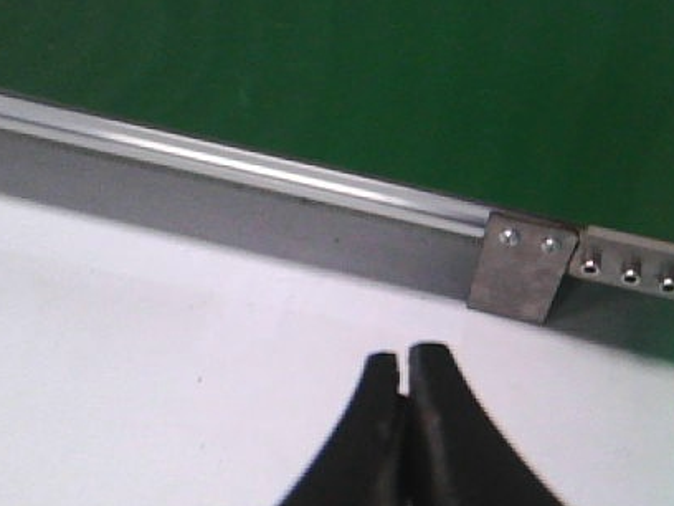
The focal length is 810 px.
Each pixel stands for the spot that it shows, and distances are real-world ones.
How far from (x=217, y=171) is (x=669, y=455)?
8.19 inches

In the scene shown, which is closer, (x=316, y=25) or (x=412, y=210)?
(x=412, y=210)

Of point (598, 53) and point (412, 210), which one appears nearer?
point (412, 210)

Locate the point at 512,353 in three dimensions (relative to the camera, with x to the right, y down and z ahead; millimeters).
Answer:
(74, 42, 342)

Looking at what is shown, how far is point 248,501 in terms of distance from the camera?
0.310m

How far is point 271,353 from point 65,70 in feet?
0.455

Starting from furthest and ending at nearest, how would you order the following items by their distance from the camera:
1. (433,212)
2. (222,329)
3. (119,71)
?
(222,329)
(119,71)
(433,212)

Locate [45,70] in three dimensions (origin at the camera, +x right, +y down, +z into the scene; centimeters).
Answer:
(-11.3, -7.2, 32.4)

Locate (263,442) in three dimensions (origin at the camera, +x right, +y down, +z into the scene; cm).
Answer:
(-2.8, 7.2, 32.1)

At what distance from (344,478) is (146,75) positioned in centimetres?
27.1

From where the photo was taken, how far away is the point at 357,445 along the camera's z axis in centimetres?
8.7

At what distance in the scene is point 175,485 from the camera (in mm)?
313

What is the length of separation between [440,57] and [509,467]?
0.900 ft

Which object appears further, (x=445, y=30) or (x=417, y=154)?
(x=445, y=30)

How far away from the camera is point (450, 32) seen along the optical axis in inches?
13.46

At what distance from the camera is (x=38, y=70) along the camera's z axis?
32.4cm

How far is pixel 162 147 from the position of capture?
31.7cm

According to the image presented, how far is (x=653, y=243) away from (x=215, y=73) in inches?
7.10

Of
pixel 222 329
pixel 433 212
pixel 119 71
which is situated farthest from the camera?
pixel 222 329

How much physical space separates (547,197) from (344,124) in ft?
0.271

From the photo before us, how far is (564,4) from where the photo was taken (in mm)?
352

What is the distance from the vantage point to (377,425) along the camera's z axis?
9.1 cm

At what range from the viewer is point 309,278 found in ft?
1.177
